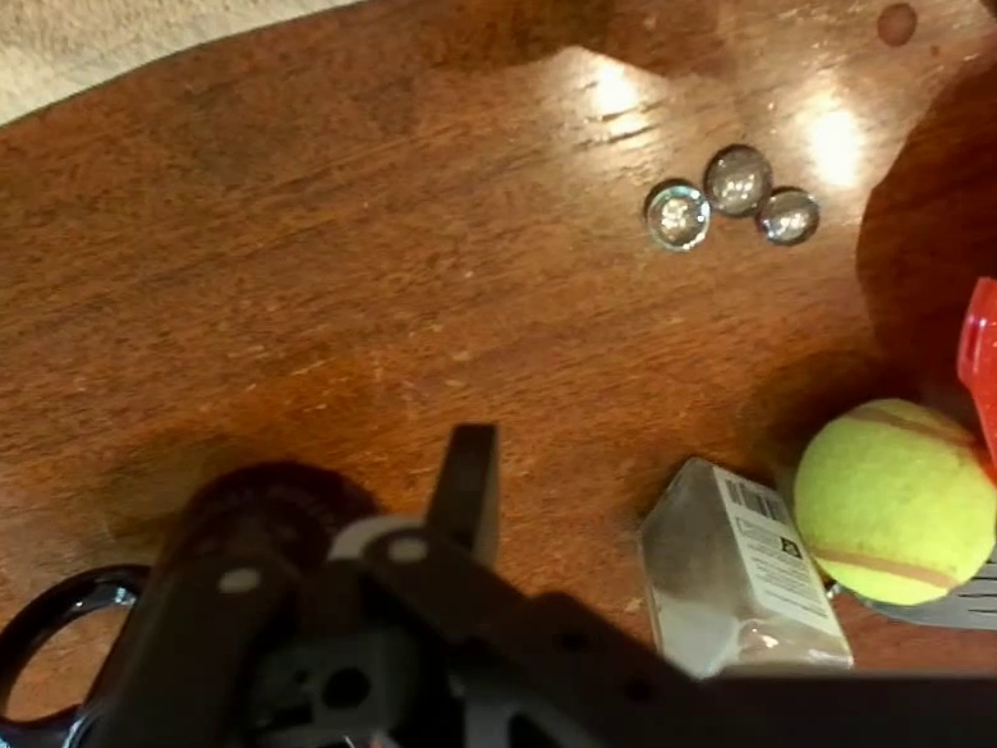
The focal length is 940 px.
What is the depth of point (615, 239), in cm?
28.9
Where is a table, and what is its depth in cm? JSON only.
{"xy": [448, 320], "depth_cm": 29.8}
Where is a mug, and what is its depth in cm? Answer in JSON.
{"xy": [274, 505], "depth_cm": 29.4}
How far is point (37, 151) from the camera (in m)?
0.265
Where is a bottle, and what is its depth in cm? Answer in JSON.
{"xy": [748, 581], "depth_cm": 27.4}
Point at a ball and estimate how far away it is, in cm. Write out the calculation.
Pixel: (894, 495)
Opposite edges: (850, 409), (940, 599)
Apparent size = sqrt((940 - 850)^2 + (599 - 409)^2) = 210 px
Actual size ≈ 6.2 cm
Depth = focal length * actual size / apparent size = 940 * 6.2 / 210 = 27.8 cm
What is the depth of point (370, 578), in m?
0.111
